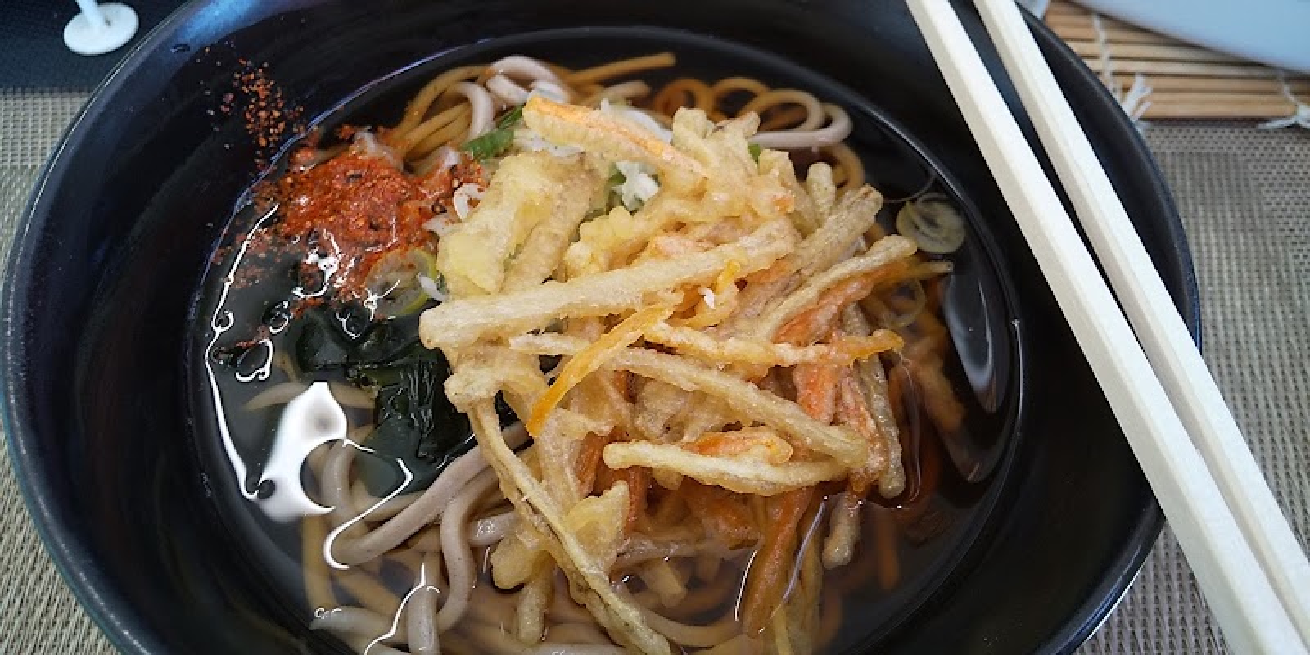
- How much distance separates the camera from the wakame seaweed? Report lengths in meters.
- The wakame seaweed appears at a camera distance of 0.220 m.
- How much distance separates the camera from the fried vegetable strip near column 596, row 290? Report lengths in meters.
- The fried vegetable strip near column 596, row 290 appears at a camera distance of 0.196 m.
- How much distance separates the camera from pixel column 1217, row 43? Report lengths in meters.
- Pixel column 1217, row 43 appears at a camera distance of 0.290 m.
- How much distance separates the camera from pixel column 234, row 500? Report lengths in meters.
- Pixel column 234, row 500 appears at a camera distance of 0.211 m.
- How much distance separates the camera from pixel column 1251, row 56? Report lengths in meters.
- Pixel column 1251, row 56 appears at a camera distance of 0.290 m.
